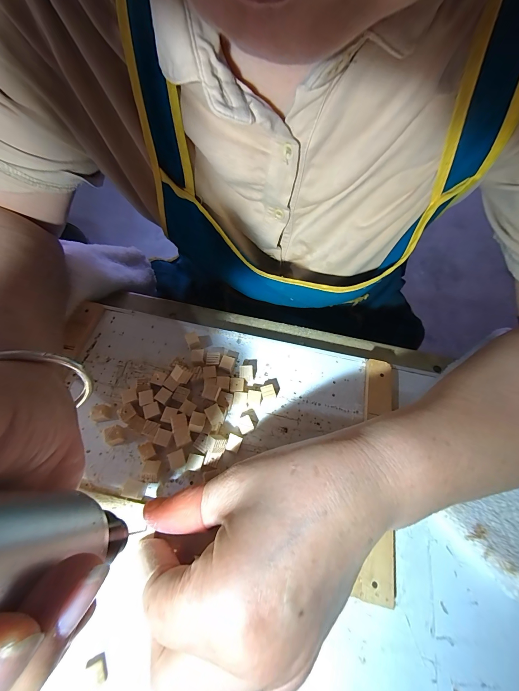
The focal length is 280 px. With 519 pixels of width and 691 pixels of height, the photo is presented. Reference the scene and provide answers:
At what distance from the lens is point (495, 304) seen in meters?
1.06

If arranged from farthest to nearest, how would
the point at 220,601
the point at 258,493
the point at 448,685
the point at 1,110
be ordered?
the point at 1,110
the point at 448,685
the point at 258,493
the point at 220,601

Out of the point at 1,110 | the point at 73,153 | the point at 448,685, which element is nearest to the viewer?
the point at 448,685

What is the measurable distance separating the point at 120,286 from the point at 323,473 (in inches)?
10.22

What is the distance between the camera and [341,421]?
0.689ft

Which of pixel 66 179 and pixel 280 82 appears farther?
pixel 66 179

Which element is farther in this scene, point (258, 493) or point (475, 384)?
point (475, 384)

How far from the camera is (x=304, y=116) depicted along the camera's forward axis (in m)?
0.16

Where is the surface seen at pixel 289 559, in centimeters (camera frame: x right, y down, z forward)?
(1.1, 8.1, 10.5)

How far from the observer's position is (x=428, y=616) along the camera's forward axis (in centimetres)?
15.9

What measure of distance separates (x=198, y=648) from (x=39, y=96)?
0.29 m

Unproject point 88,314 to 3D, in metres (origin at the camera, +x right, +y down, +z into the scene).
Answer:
(-0.148, -0.027, 0.241)

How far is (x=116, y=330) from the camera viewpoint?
0.24m

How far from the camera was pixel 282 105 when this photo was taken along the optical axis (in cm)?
15.9

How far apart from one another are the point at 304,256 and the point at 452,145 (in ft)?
0.40

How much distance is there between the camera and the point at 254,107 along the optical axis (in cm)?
14.3

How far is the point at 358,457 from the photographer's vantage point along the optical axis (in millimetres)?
129

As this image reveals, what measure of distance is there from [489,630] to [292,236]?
0.29 metres

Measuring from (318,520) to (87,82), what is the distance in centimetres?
27.0

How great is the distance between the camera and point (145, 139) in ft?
0.62

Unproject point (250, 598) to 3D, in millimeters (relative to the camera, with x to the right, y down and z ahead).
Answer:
(-3, 88, 96)

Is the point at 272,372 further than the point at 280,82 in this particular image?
Yes

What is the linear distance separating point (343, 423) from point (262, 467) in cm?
9.6
